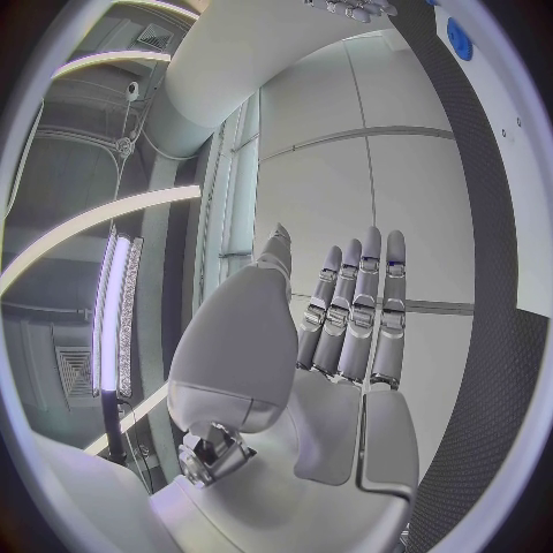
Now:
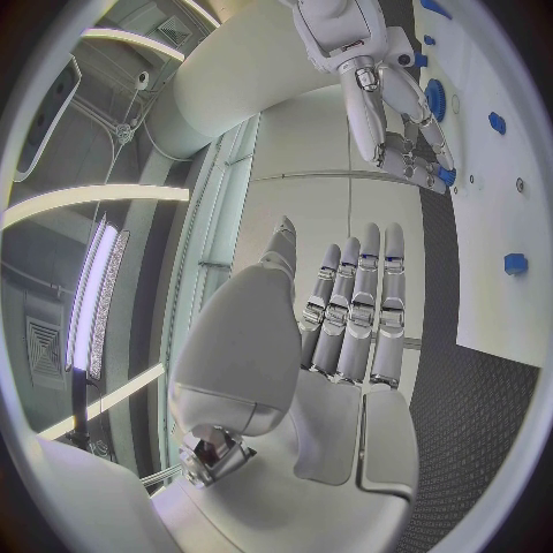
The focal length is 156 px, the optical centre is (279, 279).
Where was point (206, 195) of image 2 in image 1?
[217, 186]
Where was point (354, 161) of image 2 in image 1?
[367, 119]
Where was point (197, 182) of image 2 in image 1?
[206, 176]
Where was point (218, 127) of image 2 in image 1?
[218, 115]
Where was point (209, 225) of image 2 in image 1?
[224, 215]
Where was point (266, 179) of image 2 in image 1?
[277, 155]
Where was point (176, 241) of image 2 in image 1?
[194, 238]
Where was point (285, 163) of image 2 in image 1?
[294, 134]
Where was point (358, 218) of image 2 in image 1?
[381, 178]
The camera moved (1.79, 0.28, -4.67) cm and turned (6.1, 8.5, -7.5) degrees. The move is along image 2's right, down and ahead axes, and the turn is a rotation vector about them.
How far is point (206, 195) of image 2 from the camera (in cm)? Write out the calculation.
In image 1: (217, 186)
Lens distortion: too large to triangulate
Depth: about 169.9 cm
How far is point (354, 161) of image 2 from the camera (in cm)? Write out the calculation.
In image 1: (367, 119)
Lens distortion: too large to triangulate
Depth: about 90.5 cm
